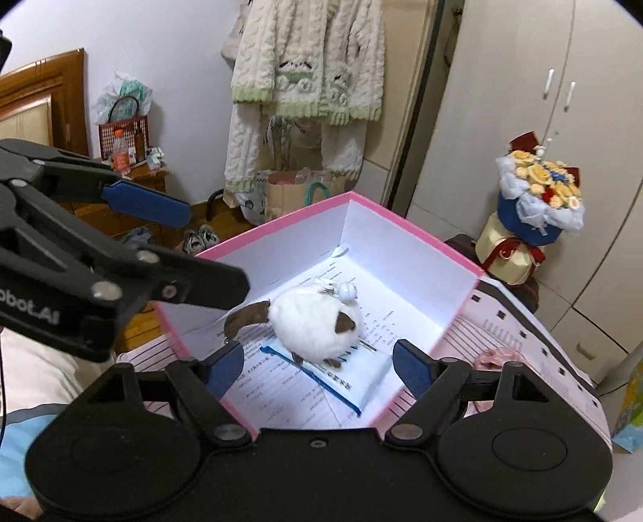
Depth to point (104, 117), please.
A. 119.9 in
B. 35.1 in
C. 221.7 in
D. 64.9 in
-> B
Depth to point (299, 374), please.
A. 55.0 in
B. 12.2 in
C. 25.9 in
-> B
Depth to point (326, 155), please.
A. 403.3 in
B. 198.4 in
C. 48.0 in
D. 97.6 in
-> C
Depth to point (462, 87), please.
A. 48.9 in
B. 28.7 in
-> B
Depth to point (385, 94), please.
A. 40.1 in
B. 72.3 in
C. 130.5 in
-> A
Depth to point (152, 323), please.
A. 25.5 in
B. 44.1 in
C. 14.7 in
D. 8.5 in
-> B
